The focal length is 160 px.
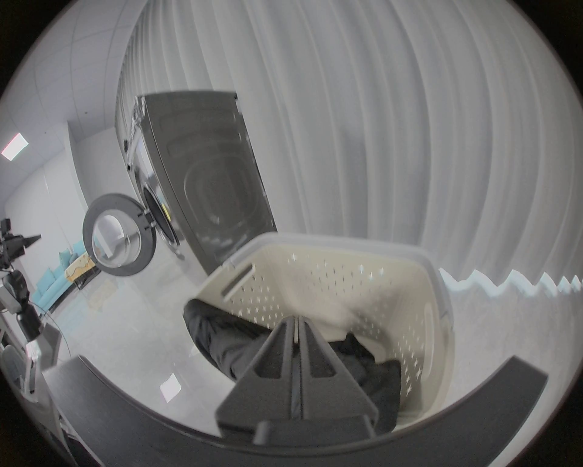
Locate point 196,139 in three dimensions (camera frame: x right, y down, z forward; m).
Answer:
(-0.315, -0.310, 0.422)

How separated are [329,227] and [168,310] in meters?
1.00

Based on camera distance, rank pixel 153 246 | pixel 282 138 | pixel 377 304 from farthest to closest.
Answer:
pixel 153 246, pixel 282 138, pixel 377 304

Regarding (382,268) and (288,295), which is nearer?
(382,268)

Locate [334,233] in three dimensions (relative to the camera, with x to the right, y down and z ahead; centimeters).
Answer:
(19.0, -0.1, 69.4)

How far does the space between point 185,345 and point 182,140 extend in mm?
796

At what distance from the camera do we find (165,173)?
1.195 ft

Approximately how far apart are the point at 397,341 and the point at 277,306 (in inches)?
13.28

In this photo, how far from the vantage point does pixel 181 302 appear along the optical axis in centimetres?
75.9

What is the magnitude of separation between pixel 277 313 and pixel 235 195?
453 mm

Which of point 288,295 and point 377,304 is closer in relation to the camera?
point 377,304

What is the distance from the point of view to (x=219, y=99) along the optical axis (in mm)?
455

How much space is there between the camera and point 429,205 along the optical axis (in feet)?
1.23

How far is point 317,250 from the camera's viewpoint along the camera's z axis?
340 millimetres

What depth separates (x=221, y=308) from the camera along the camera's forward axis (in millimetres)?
304

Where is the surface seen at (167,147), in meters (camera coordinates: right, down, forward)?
(-0.365, -0.250, 0.351)

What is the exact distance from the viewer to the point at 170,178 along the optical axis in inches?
14.89

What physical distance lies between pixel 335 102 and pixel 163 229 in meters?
0.96

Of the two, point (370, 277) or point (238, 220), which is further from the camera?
point (238, 220)

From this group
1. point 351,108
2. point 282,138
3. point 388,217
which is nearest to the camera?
point 351,108

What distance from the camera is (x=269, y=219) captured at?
0.76 metres

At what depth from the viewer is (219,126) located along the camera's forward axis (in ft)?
1.59

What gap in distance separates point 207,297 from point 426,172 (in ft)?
2.08
